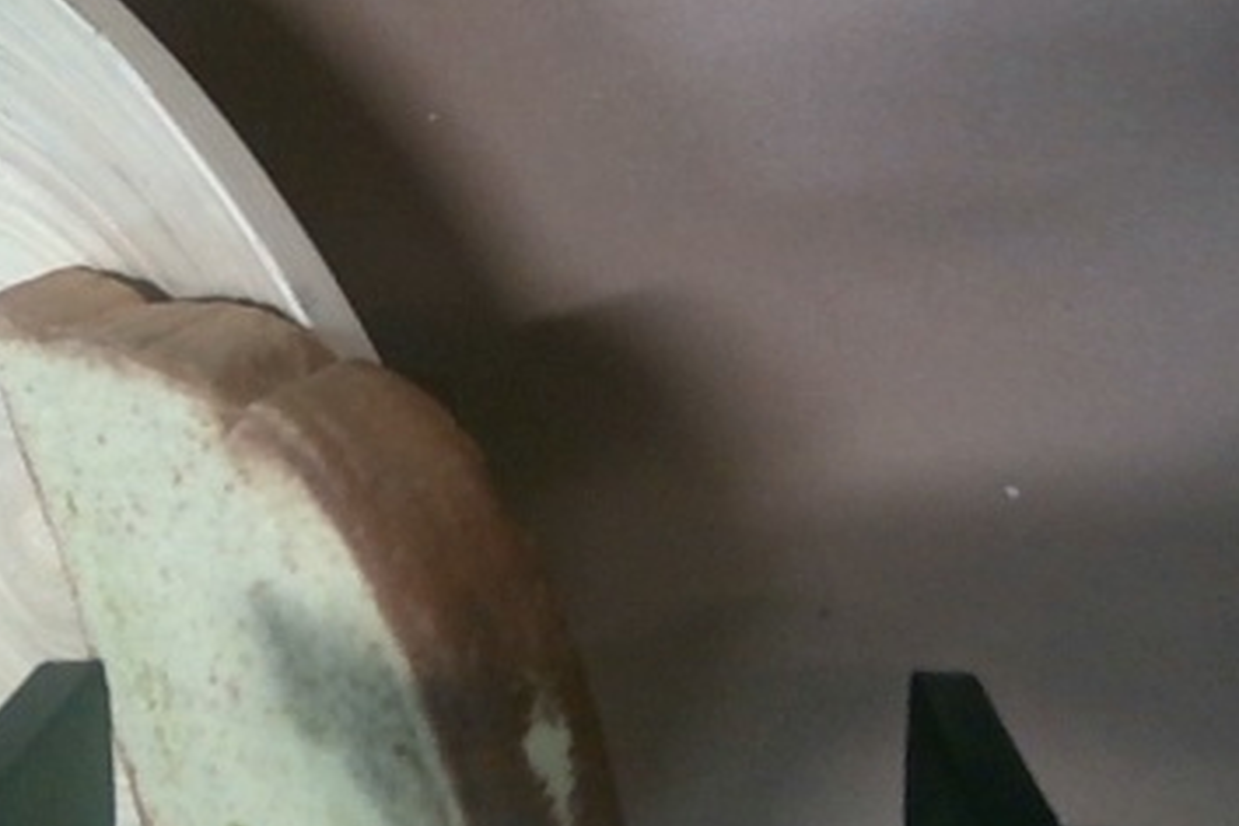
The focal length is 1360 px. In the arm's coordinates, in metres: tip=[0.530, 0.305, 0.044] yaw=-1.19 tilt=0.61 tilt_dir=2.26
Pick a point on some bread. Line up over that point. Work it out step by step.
Bread: pixel (358, 726)
Where the gripper would land: (521, 708)
Gap right in the image ≈ -0.019 m
Gap up in the image ≈ -0.005 m
Image right, in the arm's axes = (cos(yaw), sin(yaw)) = (cos(-1.19), sin(-1.19)) = (0.372, -0.928)
Image up, in the arm's axes = (-sin(yaw), cos(yaw)) = (0.928, 0.372)
Move = gap right × image right + gap up × image up = -0.019 × (0.372, -0.928) + (-0.005) × (0.928, 0.372) = (-0.012, 0.016) m
Target = tip + move = (0.530, 0.305) + (-0.012, 0.016) = (0.518, 0.321) m
Distance to move = √((-0.012)² + 0.016²) = 0.02000 m
Lined up before the move (within 0.02 m)? 0.02000 ≥ 0.02, so no
